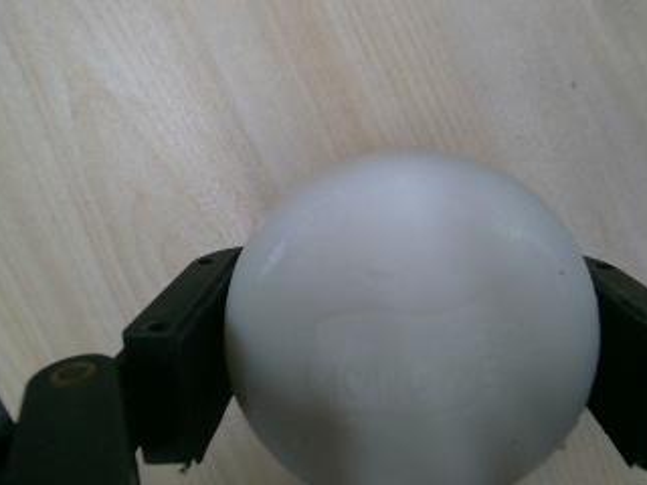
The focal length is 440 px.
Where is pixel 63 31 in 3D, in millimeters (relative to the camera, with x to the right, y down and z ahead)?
(-71, -58, 124)

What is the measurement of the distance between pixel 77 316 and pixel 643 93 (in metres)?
0.168

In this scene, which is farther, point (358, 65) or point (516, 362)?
point (358, 65)

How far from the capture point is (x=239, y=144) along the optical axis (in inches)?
4.80

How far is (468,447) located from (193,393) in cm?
4.4

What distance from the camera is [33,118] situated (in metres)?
0.128

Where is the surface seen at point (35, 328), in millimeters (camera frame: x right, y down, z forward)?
(-85, 25, 135)

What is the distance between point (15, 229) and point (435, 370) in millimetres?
127

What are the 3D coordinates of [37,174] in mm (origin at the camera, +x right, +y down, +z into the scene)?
(-81, -19, 130)

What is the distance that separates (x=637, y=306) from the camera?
0.227 ft

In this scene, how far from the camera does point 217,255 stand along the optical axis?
9.2 cm

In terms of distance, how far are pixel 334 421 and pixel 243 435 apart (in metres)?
0.074

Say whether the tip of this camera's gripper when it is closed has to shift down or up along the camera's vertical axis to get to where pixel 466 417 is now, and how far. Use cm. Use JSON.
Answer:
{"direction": "down", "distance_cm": 2.0}

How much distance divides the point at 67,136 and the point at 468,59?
0.112 metres

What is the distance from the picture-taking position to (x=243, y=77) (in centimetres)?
12.0

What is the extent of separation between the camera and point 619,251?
11.3 centimetres

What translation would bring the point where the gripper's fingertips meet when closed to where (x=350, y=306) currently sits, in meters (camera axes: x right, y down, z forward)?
(-0.012, 0.003, -0.045)

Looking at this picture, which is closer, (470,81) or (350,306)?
(350,306)

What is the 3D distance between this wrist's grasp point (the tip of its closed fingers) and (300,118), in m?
0.047

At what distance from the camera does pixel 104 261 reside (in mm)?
130

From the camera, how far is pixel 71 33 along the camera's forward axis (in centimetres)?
12.4

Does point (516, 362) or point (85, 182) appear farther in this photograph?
point (85, 182)

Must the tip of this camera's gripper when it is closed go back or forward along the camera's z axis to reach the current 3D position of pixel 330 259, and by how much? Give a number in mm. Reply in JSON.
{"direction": "back", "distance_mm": 44}

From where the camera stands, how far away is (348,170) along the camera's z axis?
72 millimetres

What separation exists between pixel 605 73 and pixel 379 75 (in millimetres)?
59
